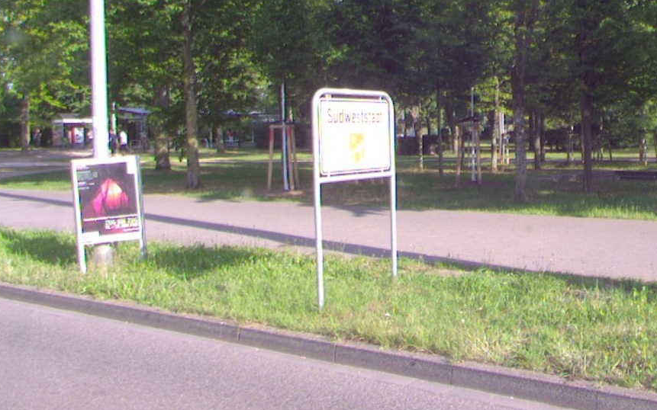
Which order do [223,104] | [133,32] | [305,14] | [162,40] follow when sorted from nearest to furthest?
[305,14], [133,32], [223,104], [162,40]

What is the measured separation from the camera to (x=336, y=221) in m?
11.4

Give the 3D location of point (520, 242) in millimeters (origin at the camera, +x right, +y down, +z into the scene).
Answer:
(2245, 440, 8635)

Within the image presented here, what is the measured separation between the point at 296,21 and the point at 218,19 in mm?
2423

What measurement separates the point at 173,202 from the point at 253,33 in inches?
235

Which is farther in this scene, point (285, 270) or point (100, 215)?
point (100, 215)

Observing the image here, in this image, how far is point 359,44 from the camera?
45.1 ft

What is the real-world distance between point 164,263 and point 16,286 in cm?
141

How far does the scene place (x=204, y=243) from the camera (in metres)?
9.73

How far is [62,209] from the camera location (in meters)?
15.1

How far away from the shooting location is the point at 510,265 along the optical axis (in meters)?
7.50

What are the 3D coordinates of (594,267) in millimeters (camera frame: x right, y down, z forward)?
(2606, 608, 7116)

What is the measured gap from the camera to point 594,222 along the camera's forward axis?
9754mm

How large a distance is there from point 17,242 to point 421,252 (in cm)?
545

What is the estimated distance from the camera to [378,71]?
13833 millimetres

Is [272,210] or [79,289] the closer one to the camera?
[79,289]

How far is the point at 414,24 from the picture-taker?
1391 centimetres

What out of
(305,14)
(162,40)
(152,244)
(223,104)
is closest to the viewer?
(152,244)

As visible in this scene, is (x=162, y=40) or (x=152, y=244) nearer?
(x=152, y=244)

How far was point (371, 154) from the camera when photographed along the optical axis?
21.8 ft

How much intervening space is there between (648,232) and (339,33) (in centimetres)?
723

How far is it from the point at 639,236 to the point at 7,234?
8.84 metres

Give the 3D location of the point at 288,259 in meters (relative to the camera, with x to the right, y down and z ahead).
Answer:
(-0.39, 0.55, 8.33)
